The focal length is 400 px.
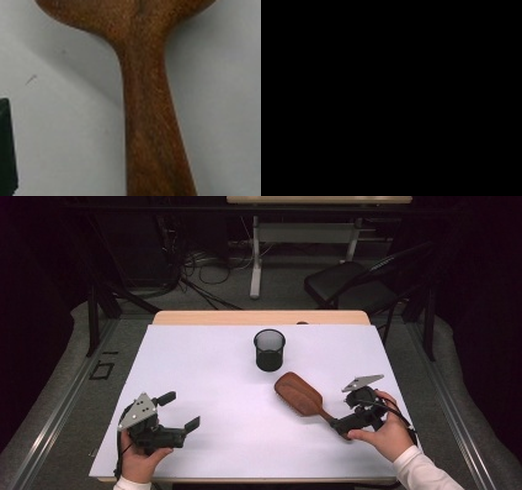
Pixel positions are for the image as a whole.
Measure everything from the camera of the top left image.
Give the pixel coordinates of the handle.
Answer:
(154, 171)

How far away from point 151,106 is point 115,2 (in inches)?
1.58

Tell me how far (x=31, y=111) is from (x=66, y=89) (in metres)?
0.017

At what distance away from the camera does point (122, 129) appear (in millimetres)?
170

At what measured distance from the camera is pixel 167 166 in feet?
0.461

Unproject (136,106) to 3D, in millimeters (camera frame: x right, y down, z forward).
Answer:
(3, 3, 144)

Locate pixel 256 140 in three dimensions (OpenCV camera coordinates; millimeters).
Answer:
(54, 18, 165)

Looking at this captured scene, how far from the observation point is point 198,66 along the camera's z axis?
17.5cm

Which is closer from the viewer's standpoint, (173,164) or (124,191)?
(173,164)

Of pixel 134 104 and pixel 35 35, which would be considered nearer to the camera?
pixel 134 104

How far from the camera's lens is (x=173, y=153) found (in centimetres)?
14.2

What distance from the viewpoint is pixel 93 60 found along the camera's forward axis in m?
0.179

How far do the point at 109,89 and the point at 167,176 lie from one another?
0.171 feet

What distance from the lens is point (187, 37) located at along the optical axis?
179mm

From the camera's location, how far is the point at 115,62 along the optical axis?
0.583ft

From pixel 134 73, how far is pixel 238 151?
5.8cm

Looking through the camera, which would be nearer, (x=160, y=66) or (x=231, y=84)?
(x=160, y=66)

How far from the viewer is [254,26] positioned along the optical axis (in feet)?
0.583
